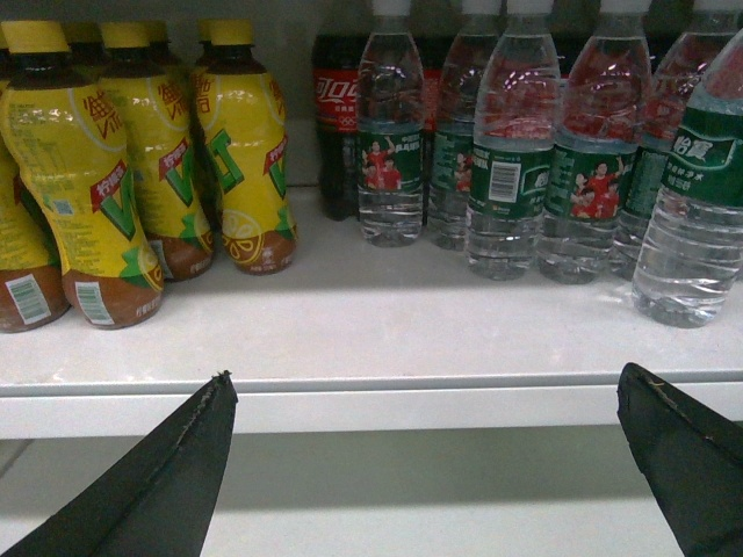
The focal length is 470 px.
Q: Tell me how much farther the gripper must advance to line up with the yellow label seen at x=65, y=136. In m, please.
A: Looking down the gripper's axis, the fingertips are behind the yellow label seen at x=65, y=136 by 0.213 meters.
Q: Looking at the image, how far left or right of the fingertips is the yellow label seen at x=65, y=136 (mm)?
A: Taken left-right from the claw, the yellow label seen at x=65, y=136 is located 195 millimeters to the left.
